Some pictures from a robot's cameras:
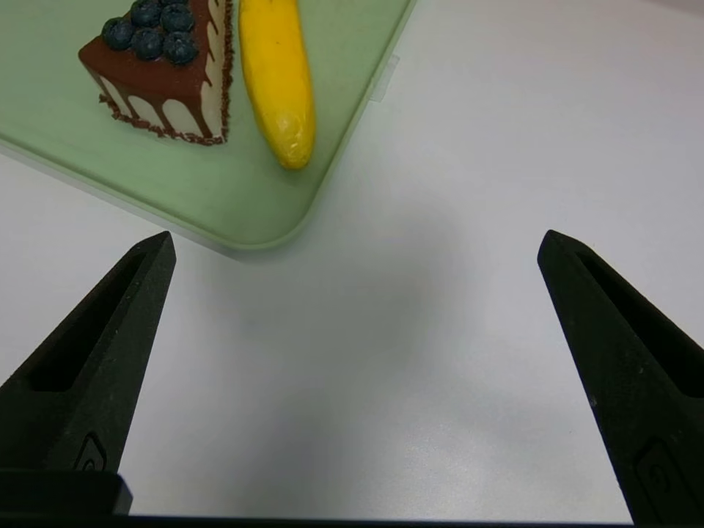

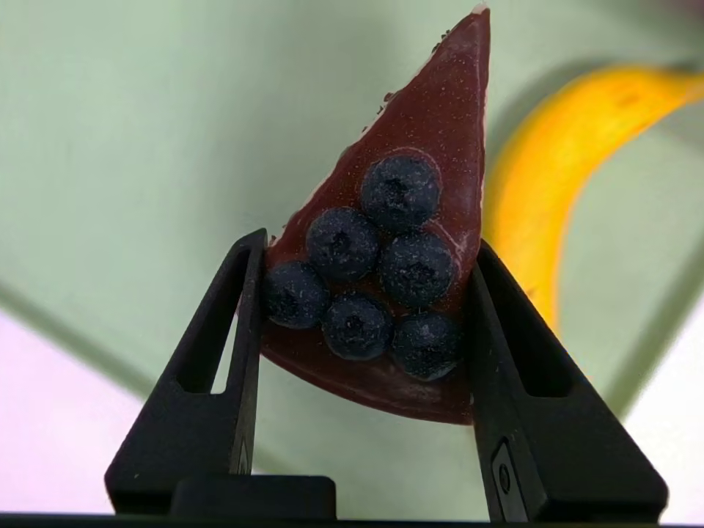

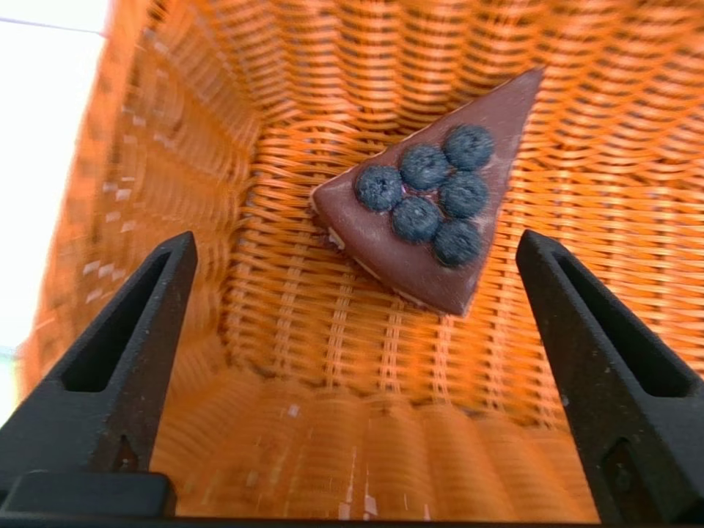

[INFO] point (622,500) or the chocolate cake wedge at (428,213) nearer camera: point (622,500)
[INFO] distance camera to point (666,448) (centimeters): 7.2
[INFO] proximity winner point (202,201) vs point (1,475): point (1,475)
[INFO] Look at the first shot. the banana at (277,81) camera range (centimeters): 23.0
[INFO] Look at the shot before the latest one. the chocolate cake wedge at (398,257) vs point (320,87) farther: point (320,87)
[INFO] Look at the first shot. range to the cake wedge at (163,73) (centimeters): 21.9
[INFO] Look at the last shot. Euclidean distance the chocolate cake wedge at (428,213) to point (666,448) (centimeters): 9.8
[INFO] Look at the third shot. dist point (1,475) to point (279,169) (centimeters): 17.6
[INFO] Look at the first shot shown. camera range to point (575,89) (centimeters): 26.9
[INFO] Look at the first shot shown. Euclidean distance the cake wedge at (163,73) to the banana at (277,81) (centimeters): 5.4
